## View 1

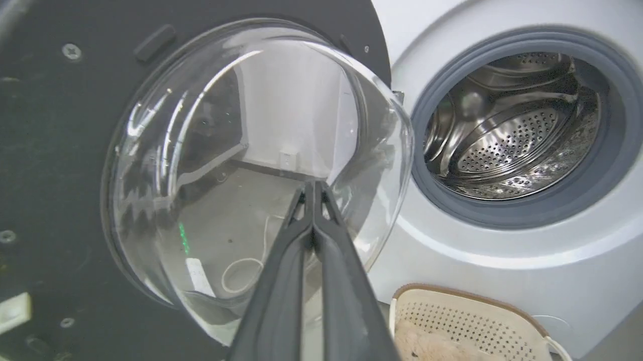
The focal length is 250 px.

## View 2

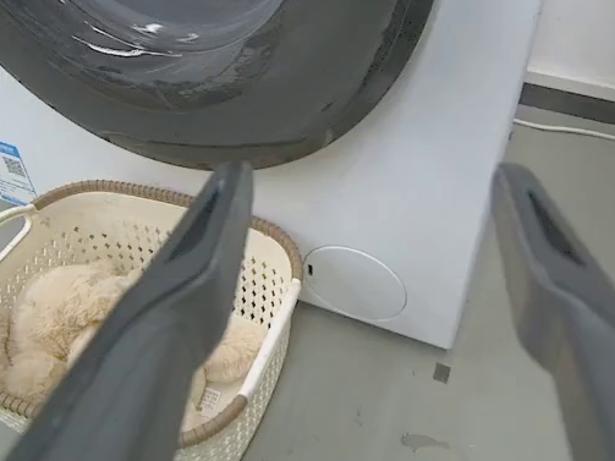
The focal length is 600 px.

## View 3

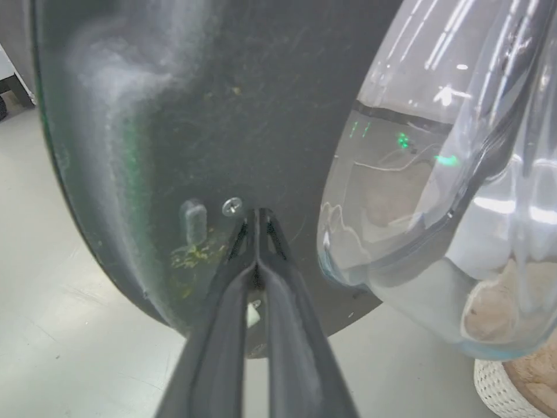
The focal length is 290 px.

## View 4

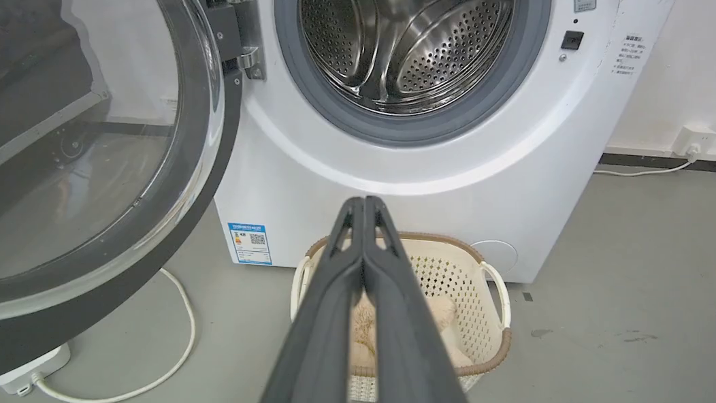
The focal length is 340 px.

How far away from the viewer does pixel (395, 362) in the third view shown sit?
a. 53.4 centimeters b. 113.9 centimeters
a
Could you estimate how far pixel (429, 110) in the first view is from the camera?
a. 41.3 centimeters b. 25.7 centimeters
a
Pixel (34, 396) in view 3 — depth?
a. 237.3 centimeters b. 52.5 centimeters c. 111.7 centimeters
b
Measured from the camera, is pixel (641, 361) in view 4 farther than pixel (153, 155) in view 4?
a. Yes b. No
a
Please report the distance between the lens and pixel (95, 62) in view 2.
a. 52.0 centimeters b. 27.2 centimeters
a
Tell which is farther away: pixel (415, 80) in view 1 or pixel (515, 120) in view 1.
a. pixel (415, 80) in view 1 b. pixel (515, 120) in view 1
b
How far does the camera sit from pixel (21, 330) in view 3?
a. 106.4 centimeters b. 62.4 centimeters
b
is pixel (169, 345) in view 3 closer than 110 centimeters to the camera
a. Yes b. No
a
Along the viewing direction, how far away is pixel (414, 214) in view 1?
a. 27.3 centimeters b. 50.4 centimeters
b
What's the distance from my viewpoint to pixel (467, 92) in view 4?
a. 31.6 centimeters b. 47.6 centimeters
b
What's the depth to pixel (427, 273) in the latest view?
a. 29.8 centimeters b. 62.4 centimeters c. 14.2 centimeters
b
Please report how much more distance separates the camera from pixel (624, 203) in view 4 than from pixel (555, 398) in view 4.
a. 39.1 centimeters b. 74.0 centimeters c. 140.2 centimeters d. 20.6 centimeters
a
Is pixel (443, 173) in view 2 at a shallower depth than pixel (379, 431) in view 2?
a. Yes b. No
a
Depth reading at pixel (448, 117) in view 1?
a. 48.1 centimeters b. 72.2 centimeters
b
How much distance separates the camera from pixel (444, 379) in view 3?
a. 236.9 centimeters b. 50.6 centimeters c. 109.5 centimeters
b
